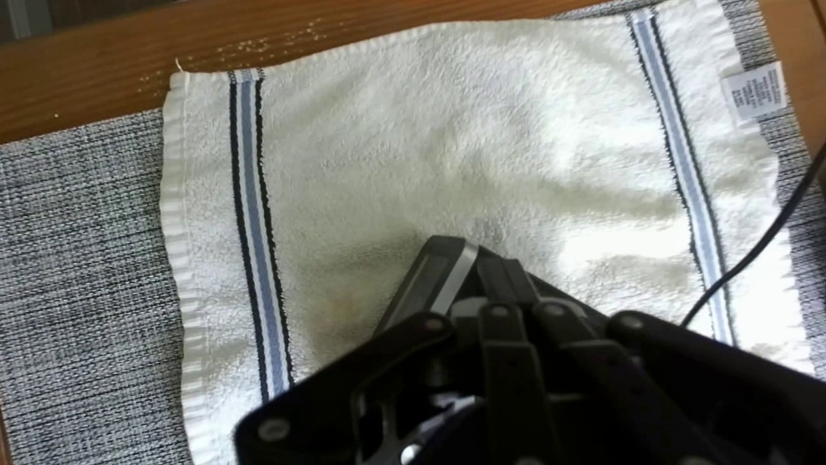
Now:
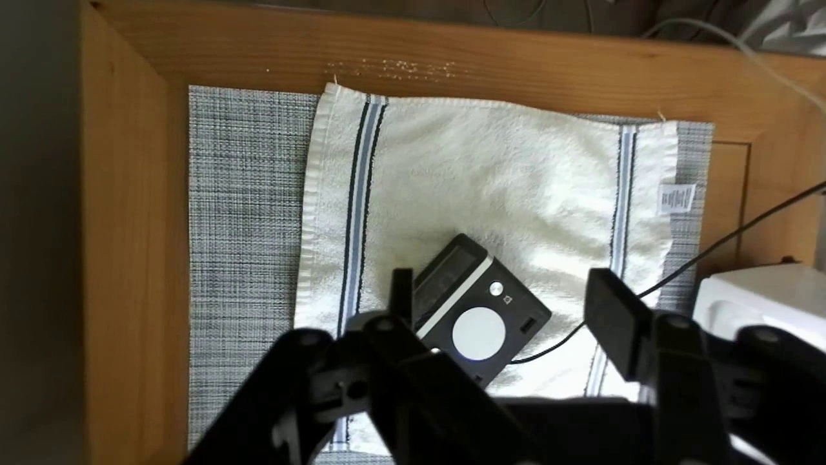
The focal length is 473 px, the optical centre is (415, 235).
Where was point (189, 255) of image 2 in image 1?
[3, 408]
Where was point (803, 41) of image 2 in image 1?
out of view
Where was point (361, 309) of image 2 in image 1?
hidden
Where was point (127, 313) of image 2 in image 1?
out of view
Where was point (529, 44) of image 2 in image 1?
out of view
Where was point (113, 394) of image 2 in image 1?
out of view
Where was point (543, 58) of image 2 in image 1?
out of view
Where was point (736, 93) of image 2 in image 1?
out of view
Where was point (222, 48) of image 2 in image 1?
out of view
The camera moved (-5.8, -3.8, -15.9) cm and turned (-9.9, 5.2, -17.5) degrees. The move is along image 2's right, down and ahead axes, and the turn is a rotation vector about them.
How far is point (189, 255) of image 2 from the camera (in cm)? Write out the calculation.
Match in image 1: (3, 408)
Lens distortion: small
Corrected for the turn = (3, 408) rotated by (9.9, -5.2, 17.5) degrees = (-90, 188)
Disparity in x = -90 − 189 = -279 px
Pixels from centre = -90 − 415 = -505 px
Depth = (focal length × move right − pixels from centre × move ahead) / disparity = (473 × (-5.8) − (-505) × (-15.9)) / (-279) = (-2743.4 − 8029.5) / (-279) = -10772.9 / (-279) = 38.6 cm
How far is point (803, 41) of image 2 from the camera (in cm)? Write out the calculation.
Match in image 1: out of view, so can't triangulate
Depth ≈ 58.8 cm
